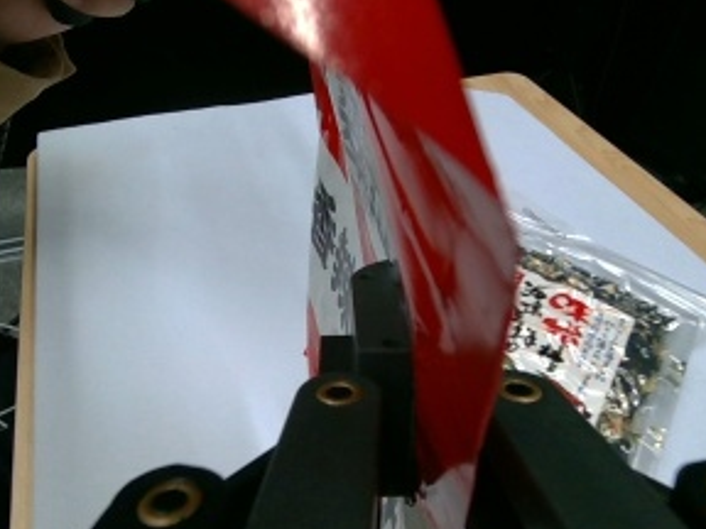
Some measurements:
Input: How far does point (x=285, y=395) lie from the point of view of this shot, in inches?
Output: 13.2
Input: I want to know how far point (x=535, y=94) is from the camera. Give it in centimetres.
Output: 66.5
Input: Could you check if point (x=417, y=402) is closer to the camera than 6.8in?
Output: Yes
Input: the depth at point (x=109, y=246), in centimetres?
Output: 42.1
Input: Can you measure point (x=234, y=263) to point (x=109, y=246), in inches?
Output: 4.0
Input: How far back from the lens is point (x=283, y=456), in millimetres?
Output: 60
